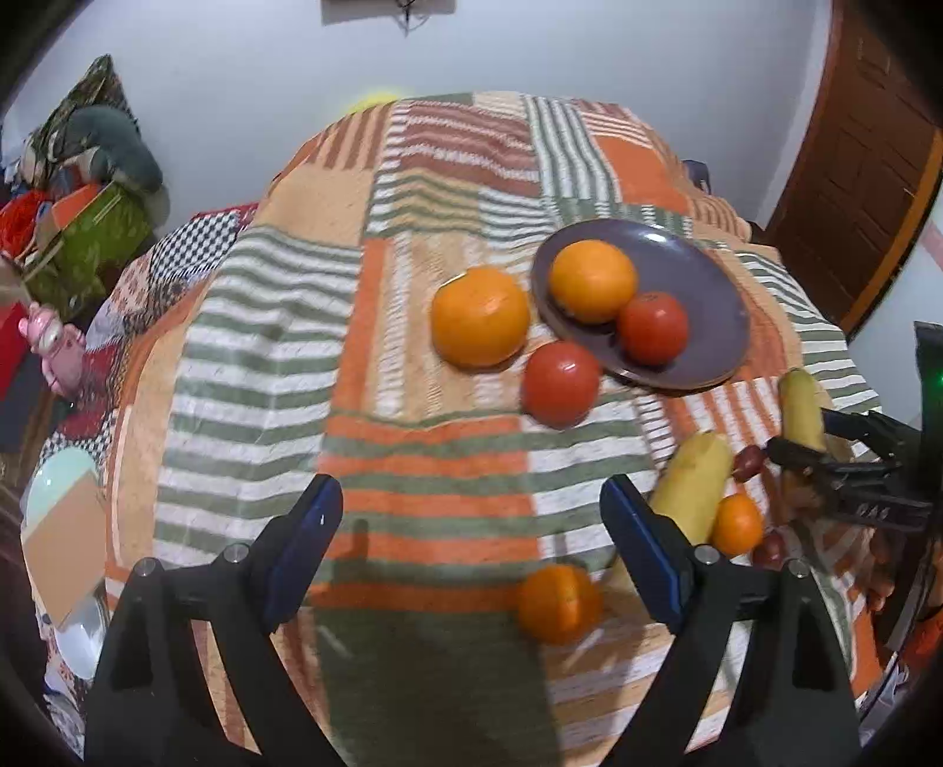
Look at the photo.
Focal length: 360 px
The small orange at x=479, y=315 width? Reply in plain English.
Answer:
From the image, the width of the small orange at x=479, y=315 is estimated at 6.1 cm.
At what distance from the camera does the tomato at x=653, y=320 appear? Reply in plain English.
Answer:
The tomato at x=653, y=320 sits 20.5 cm from the camera.
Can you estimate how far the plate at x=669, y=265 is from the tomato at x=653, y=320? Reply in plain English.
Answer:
The vector from the tomato at x=653, y=320 to the plate at x=669, y=265 has a length of 12.9 cm.
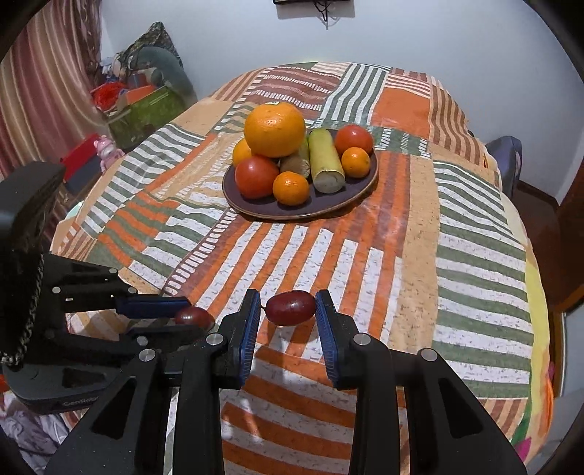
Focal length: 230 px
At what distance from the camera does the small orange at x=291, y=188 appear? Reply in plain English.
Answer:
The small orange at x=291, y=188 sits 21.5 cm from the camera.
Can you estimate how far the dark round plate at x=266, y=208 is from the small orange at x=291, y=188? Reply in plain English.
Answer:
The vector from the small orange at x=291, y=188 to the dark round plate at x=266, y=208 has a length of 3.8 cm.
